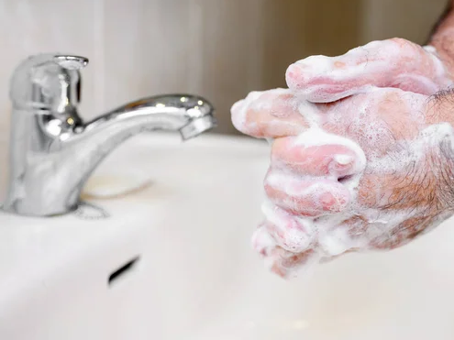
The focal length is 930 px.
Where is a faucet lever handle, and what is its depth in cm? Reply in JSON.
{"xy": [48, 82], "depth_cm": 72.3}
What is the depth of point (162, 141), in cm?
104.4
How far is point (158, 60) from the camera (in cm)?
104.9
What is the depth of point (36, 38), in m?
0.843
